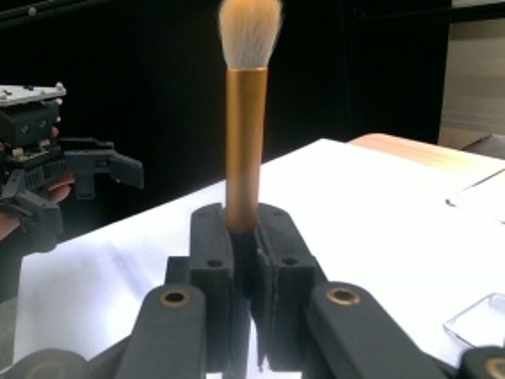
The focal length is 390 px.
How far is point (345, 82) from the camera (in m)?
1.433
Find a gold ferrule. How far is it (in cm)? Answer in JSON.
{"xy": [244, 80], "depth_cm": 7.9}
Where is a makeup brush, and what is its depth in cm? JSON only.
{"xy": [239, 32], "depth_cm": 7.5}
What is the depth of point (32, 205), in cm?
27.5
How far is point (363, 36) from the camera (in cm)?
132.7
